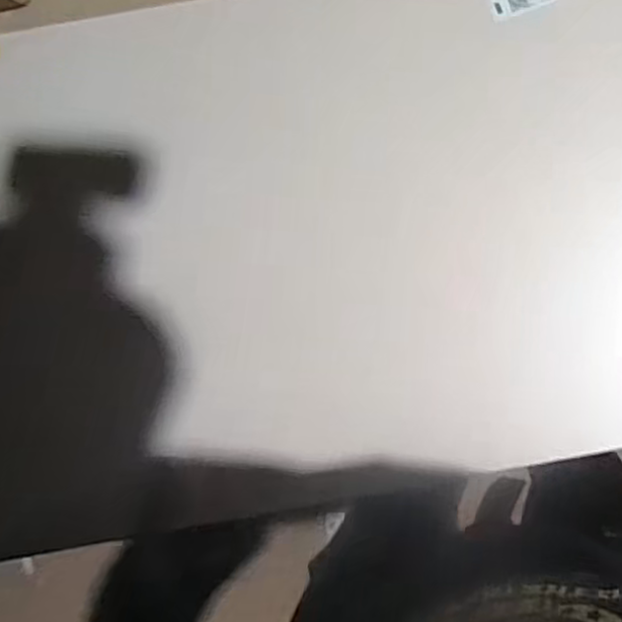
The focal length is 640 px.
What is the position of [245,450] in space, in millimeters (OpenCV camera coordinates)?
(-47, 109, 599)

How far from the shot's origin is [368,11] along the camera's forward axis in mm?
546

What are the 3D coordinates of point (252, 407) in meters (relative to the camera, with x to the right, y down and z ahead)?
(-0.043, 0.075, 0.605)

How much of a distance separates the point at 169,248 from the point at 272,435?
0.184m

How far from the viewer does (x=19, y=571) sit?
178.6cm

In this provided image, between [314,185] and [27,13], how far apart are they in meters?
0.312

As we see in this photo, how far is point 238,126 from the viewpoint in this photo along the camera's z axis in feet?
1.905

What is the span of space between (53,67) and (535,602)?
55.7 cm

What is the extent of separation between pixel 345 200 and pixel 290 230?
0.057 metres

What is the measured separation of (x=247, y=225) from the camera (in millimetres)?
601

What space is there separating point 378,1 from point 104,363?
18.01 inches

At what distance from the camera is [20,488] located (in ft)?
2.298

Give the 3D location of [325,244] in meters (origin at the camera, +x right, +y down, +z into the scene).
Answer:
(0.016, -0.066, 0.612)

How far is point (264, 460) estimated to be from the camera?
60.3 cm

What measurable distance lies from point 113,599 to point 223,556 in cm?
8.1

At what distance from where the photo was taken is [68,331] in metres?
0.708

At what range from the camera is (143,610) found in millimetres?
556

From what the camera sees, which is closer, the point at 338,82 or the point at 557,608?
the point at 557,608

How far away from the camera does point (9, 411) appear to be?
2.263ft
